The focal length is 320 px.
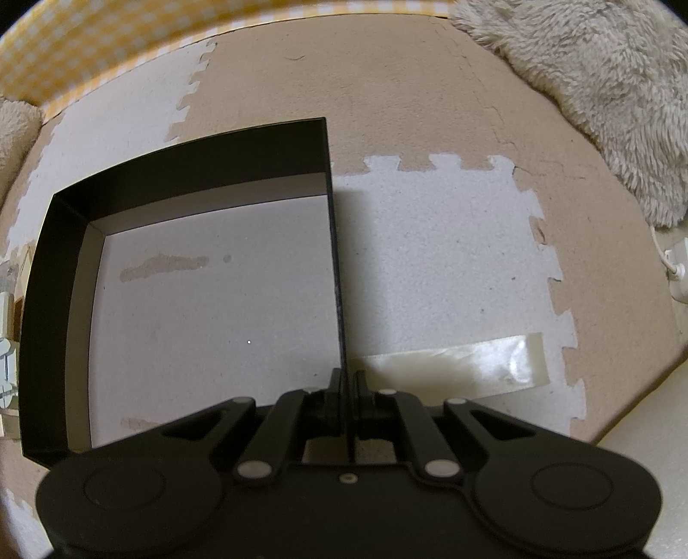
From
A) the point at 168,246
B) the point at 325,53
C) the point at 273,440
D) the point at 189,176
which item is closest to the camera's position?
the point at 273,440

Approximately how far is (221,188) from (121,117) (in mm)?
243

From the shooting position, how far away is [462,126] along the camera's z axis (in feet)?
0.731

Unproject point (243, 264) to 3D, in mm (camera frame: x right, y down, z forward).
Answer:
(-67, -21, 190)

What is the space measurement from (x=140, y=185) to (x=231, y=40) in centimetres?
29.4

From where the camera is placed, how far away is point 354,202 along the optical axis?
0.202 meters

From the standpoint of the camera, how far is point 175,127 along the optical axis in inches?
9.35

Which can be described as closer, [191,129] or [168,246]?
[168,246]

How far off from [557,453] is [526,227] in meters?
0.181

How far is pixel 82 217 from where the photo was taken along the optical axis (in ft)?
0.561

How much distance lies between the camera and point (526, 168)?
0.689ft

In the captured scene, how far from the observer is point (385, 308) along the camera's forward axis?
0.595ft

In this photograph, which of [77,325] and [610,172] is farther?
[610,172]

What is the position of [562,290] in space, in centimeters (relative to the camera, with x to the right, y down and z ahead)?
(14.1, -0.5, 18.2)

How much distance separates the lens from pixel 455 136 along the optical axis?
21.9 cm

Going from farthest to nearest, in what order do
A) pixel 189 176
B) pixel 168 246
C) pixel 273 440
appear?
pixel 168 246 → pixel 189 176 → pixel 273 440

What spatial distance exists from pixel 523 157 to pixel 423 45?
0.597ft

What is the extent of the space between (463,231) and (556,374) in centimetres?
11.0

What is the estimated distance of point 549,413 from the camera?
0.160 metres

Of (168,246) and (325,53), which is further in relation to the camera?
(325,53)

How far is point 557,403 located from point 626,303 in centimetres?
10.4

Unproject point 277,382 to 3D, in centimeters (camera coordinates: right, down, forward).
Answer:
(-4.1, 4.6, 17.0)

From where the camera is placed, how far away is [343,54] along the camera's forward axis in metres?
0.258
